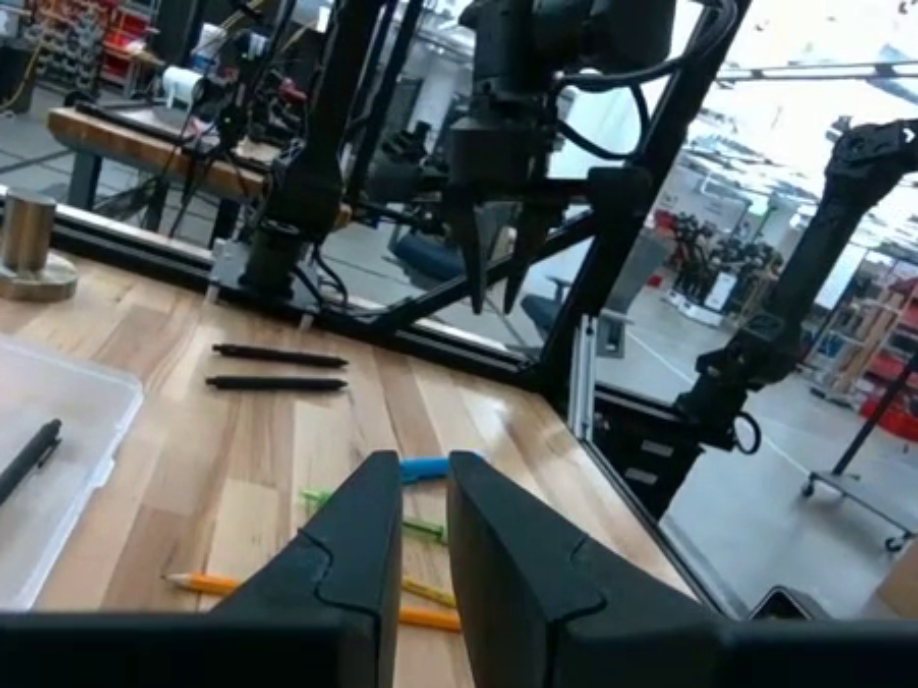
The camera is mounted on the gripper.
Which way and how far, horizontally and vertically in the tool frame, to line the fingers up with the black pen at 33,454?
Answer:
19.8 centimetres left, 11.2 centimetres down.
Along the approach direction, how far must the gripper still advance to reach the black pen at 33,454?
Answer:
22.9 centimetres.
